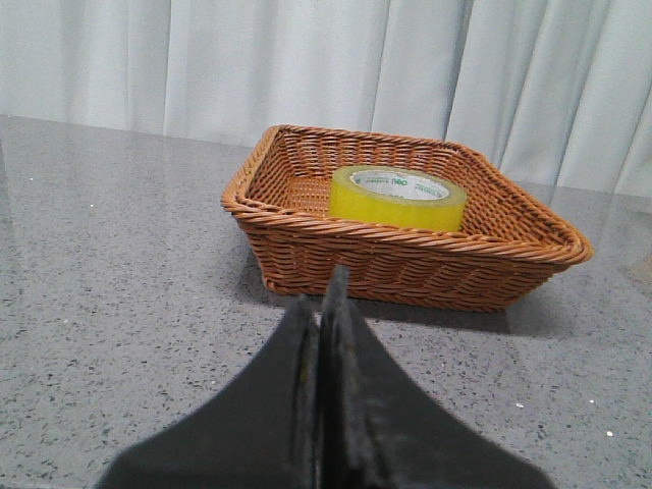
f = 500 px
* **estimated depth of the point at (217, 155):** 707 mm.
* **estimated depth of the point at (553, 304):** 386 mm.
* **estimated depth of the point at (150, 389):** 242 mm.
